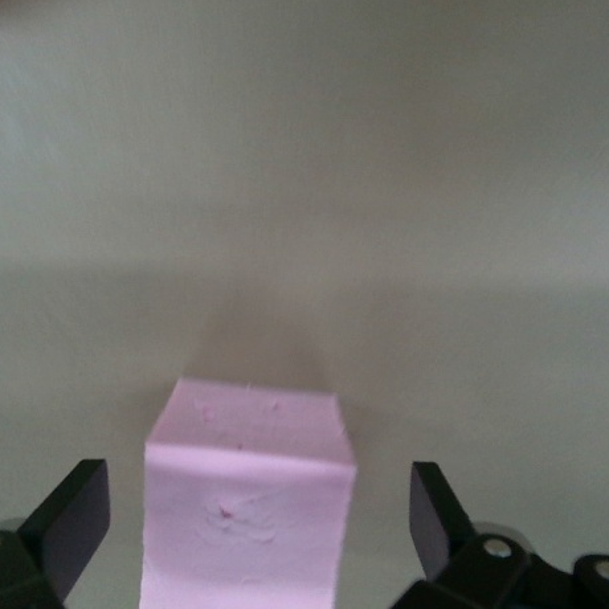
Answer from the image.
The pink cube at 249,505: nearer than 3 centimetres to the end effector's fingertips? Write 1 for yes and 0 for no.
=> 1
